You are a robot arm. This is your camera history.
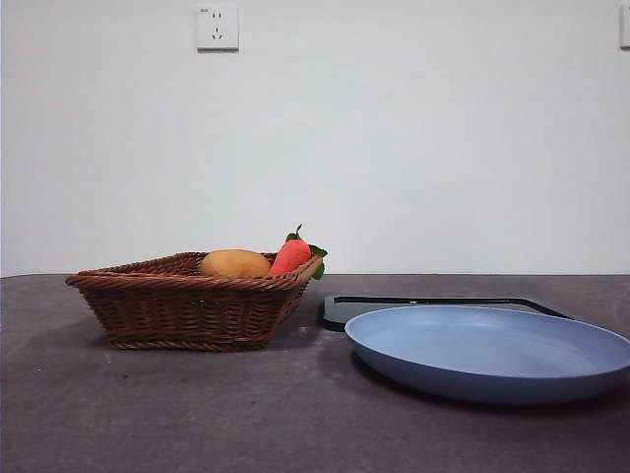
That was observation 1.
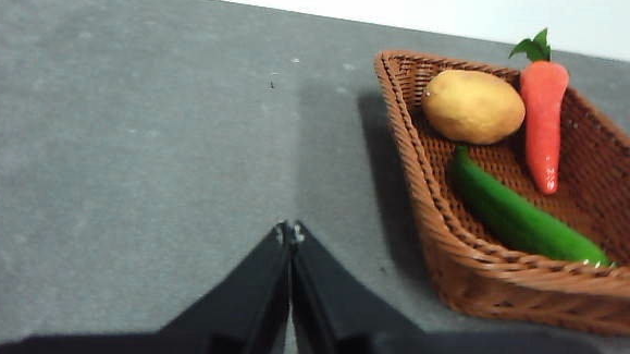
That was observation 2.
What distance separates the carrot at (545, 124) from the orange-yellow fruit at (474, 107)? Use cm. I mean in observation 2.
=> Somewhere around 6.5 cm.
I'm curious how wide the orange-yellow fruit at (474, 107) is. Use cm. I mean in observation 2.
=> Approximately 8.6 cm.
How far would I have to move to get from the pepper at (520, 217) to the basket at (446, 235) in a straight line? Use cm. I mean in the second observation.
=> approx 9.4 cm
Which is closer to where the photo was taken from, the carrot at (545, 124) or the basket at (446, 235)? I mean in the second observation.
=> Closer: the basket
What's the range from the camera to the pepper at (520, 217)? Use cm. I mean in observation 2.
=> Roughly 31.4 cm from the viewpoint.
